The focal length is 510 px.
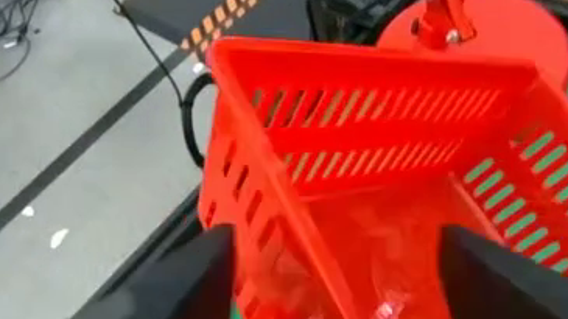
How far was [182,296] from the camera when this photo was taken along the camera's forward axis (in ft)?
0.239

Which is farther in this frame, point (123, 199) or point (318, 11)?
point (123, 199)

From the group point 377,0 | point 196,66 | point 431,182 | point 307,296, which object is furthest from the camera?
point 196,66

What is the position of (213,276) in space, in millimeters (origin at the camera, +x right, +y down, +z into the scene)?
(-12, 20, 87)

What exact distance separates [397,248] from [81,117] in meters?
1.706

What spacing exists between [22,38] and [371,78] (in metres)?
2.280

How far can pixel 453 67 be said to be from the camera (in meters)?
0.185

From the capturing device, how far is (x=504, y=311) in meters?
0.078

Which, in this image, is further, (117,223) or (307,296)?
(117,223)

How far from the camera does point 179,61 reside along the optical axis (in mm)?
1769

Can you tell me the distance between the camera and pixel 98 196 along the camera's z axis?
1.511 meters

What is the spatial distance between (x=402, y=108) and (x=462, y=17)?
0.546 feet

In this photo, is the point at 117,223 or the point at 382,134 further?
the point at 117,223

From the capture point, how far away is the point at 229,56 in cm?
13.9

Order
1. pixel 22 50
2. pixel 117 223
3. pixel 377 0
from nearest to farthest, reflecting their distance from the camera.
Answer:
pixel 377 0 → pixel 117 223 → pixel 22 50

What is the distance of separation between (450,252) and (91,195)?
1.552 metres

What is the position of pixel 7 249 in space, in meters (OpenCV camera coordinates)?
(-0.817, 0.267, 1.486)

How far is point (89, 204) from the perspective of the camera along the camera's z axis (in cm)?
150.4

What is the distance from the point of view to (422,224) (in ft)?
0.700

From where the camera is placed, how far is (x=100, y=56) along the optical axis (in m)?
1.896

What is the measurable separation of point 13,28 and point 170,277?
2.438 meters

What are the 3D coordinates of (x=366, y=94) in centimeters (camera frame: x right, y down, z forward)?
(2.9, -2.2, 17.4)

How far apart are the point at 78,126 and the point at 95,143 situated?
4.78 inches
